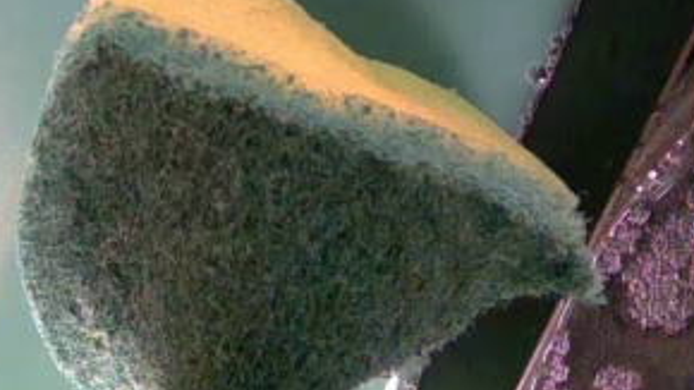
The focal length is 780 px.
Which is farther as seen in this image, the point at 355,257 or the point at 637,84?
the point at 637,84

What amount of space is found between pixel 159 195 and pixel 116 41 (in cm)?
1.7

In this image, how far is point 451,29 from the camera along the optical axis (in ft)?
0.51

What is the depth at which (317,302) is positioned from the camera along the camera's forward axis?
8.4 cm

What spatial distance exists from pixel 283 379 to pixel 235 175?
23 mm

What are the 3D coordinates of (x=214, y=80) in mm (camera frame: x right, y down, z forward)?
(-14, -12, 78)

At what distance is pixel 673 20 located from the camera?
0.431 ft

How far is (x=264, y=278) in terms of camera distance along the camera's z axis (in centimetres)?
8.3

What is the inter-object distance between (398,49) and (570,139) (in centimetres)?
3.6

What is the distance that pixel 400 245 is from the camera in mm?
84

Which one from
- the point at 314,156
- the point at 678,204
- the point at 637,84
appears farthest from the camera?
the point at 678,204

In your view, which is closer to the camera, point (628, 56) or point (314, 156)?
point (314, 156)

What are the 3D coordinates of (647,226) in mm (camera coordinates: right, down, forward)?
(59, 6, 166)

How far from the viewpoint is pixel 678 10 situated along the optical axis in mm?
131

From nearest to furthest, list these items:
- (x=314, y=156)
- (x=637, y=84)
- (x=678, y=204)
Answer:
(x=314, y=156), (x=637, y=84), (x=678, y=204)

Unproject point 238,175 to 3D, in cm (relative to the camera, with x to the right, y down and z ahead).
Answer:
(-1.2, -0.2, 8.0)

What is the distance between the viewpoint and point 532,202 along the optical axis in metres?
0.09

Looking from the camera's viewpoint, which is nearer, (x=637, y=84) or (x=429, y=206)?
(x=429, y=206)

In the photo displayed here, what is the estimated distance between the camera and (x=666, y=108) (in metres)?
0.15

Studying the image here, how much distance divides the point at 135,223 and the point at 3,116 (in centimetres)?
9.5

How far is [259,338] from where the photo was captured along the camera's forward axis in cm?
8.4

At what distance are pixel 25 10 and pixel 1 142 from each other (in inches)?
1.21
